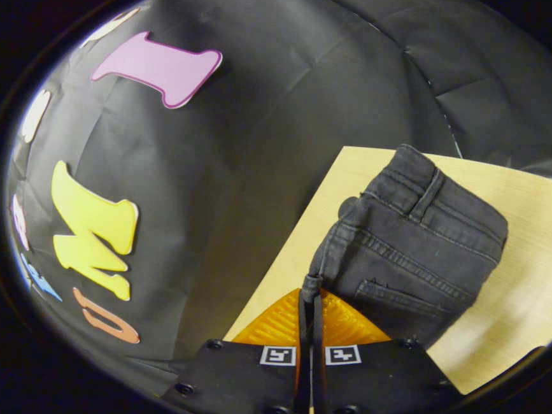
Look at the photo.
**Question:** How far is the booth wall seen at (256, 130) from where the picture was taken, in inches?
**Answer:** 14.8

**Question:** Would you say the surface at (184, 77) sits under 6.4 inches away from the camera?
**Answer:** No

**Question:** Give the depth of the surface at (240, 67) relative to the camera. Measure in inches.
**Answer:** 12.2

**Question:** Estimate the distance between the camera and the surface at (445, 119). Measure in inches.
**Answer:** 17.9

**Question:** How much depth separates the surface at (380, 348) from the surface at (332, 221), in inches?
**Answer:** 13.3

**Question:** For the surface at (225, 288) and the surface at (181, 128), which is farther from the camera?
**Answer:** surface at (225, 288)

**Question:** How far does the surface at (380, 348) sit from the booth wall seen at (256, 130), in inches?
**Answer:** 15.9

